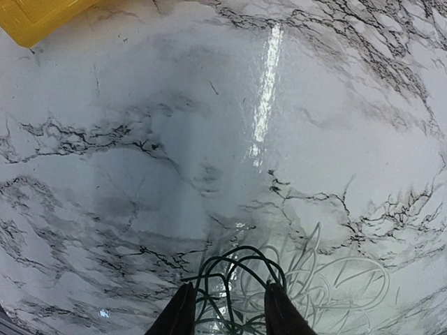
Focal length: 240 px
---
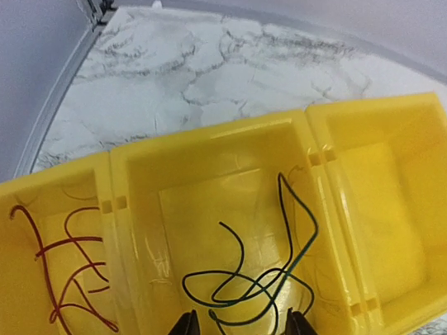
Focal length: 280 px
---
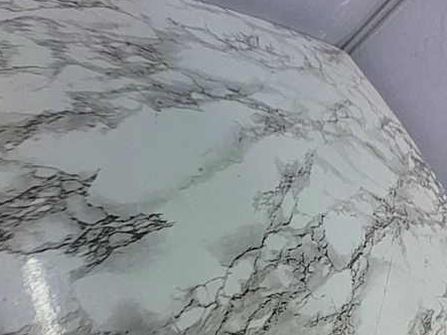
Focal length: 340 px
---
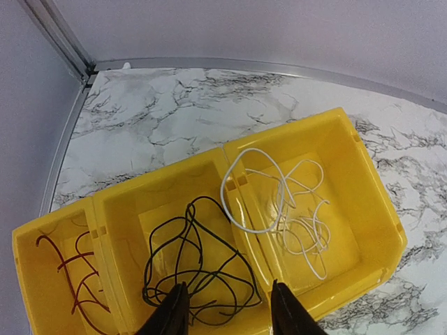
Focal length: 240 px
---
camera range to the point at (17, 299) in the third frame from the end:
0.155 m.
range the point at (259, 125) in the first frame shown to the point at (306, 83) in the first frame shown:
0.037 m.
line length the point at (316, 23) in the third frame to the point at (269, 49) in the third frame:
0.255 m.
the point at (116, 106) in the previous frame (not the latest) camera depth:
0.247 m.
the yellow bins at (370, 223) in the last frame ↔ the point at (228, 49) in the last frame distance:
0.298 m.
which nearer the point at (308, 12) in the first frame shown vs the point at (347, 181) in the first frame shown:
The point at (308, 12) in the first frame shown.
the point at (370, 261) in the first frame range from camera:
0.154 m.
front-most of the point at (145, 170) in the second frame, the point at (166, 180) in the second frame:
The point at (145, 170) in the second frame.
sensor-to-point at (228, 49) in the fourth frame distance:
0.322 m.
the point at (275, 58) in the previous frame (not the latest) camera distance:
0.449 m.
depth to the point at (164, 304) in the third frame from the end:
0.155 m.
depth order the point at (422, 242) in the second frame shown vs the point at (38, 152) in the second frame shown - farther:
The point at (38, 152) in the second frame shown.
